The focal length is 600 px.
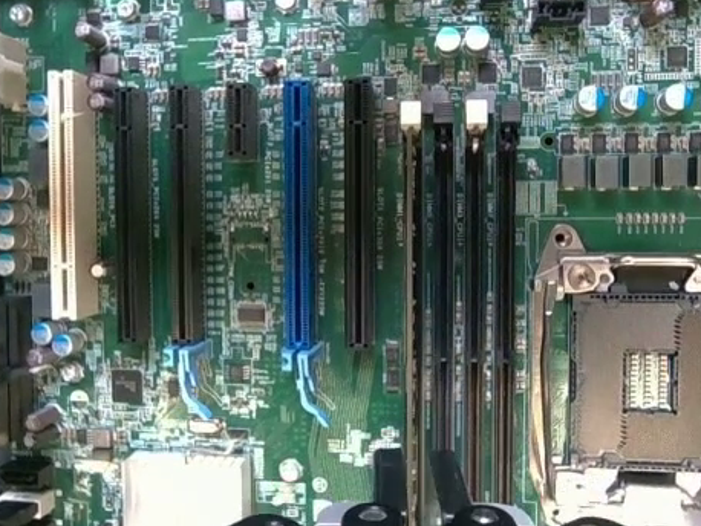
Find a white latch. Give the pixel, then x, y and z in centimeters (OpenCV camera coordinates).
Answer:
(412, 112), at (1.9, -4.7, 18.5)

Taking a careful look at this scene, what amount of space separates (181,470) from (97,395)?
4.4 cm

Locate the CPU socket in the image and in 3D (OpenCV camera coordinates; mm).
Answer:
(651,372), at (99, 36, 197)

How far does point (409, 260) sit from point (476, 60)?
71 millimetres

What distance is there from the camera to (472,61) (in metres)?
0.20

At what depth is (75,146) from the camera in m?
0.21

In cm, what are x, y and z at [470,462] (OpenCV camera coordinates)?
(4.1, 6.8, 20.6)

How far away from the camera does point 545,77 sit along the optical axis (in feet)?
0.64

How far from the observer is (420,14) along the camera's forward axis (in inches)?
7.91

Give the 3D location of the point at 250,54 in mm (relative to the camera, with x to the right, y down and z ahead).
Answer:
(-35, -74, 210)

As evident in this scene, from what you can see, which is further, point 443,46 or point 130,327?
point 130,327

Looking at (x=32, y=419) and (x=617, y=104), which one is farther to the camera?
(x=32, y=419)

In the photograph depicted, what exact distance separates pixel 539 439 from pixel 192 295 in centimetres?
12.8

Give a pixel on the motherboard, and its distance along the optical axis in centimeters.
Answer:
(245, 250), 21.6 centimeters

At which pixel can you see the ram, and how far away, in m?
[412, 326], 0.204 m

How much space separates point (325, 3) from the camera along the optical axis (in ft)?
0.67

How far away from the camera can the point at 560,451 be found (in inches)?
7.96

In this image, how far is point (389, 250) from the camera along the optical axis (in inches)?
8.18

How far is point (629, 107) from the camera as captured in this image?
185 mm

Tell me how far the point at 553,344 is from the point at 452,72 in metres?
0.10
